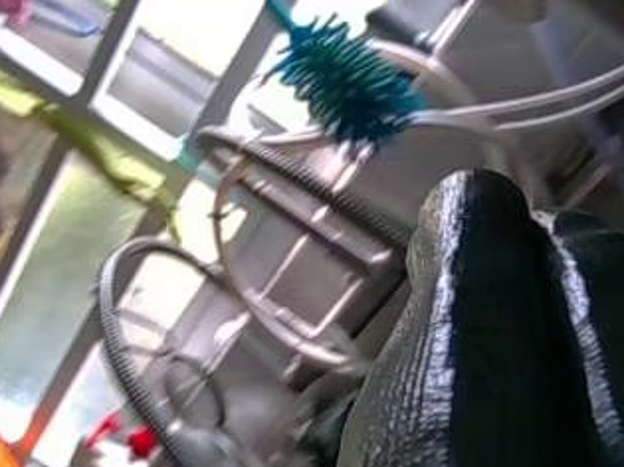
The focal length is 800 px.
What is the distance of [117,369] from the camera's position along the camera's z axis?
0.55 metres

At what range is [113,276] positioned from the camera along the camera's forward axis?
1.982 ft

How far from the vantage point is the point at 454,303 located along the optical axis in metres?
0.07

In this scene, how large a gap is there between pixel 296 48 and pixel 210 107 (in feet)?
0.90

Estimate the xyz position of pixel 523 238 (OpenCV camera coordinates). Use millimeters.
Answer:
(22, 0, 80)

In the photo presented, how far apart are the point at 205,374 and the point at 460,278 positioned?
70.1cm

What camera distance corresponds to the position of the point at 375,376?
6.8 cm

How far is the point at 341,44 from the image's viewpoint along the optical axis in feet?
1.43

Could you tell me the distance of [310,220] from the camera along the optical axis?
597 mm

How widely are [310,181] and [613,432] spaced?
1.506 feet

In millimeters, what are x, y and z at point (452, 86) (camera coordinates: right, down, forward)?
(87, -91, 473)

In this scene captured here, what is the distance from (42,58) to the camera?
0.81m

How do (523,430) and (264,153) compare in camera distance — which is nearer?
(523,430)

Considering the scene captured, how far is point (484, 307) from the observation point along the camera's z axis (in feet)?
0.22

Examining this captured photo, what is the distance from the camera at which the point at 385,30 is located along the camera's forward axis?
0.51 metres

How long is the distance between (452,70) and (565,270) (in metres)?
0.44

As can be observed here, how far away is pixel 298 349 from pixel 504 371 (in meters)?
0.57

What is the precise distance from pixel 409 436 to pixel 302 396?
642 mm

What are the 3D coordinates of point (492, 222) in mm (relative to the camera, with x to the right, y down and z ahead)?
(19, -1, 80)
